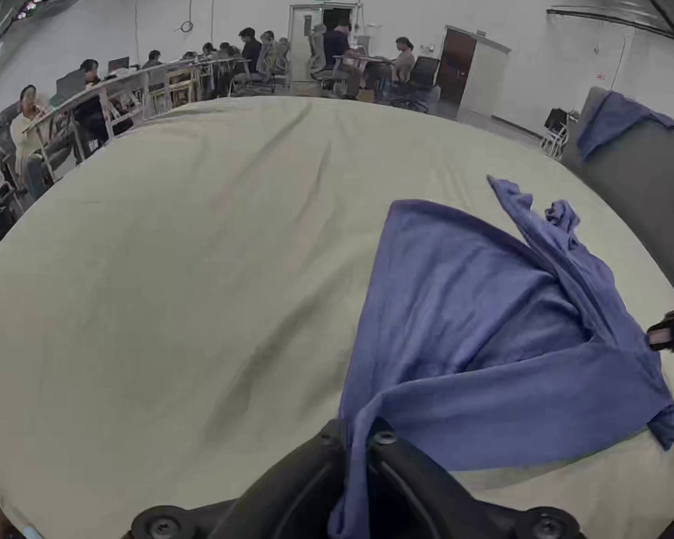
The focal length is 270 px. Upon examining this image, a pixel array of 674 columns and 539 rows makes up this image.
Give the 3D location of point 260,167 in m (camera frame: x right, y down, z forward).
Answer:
(-0.134, -0.181, 0.437)

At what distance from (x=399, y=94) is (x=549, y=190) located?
4.215 meters

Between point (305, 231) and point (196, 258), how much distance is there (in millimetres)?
131

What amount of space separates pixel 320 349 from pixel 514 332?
0.186 metres

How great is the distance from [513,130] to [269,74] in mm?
5560

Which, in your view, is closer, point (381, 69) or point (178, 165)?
point (178, 165)

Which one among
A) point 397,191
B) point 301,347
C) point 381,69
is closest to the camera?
point 301,347

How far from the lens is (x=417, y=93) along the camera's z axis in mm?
3694

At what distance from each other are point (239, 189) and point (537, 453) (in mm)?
470

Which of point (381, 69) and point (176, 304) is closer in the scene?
point (176, 304)

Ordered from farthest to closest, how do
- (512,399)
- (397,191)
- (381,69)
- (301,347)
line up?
(381,69) > (397,191) > (301,347) > (512,399)

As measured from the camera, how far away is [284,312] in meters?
0.231

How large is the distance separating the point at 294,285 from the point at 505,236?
288mm

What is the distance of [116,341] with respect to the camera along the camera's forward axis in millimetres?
193

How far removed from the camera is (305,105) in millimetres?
869

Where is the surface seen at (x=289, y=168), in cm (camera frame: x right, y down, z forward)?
(-8.2, -17.4, 43.6)

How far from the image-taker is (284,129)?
1.977ft

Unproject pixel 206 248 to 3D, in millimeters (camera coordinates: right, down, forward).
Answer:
(-151, -28, 286)

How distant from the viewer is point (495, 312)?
22.6 cm

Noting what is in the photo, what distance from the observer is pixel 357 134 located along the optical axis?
61.5cm

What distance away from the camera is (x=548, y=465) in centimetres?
12.6

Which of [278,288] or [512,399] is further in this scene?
[278,288]

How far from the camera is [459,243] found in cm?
30.8
